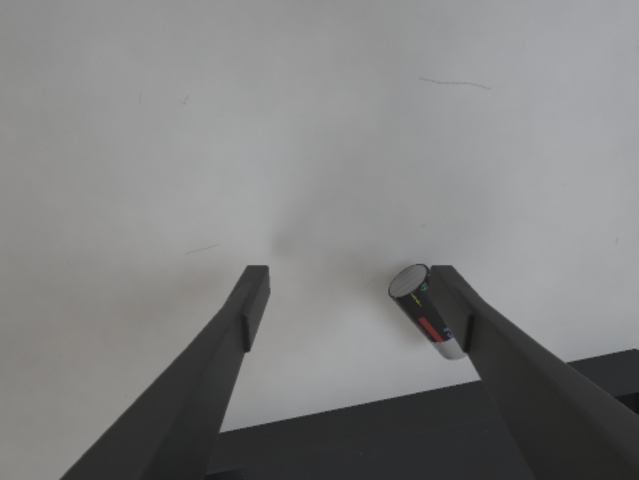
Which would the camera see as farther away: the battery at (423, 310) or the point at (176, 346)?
point at (176, 346)

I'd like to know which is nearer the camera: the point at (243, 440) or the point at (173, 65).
point at (173, 65)

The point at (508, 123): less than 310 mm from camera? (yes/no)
yes

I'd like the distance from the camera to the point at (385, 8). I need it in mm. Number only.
144

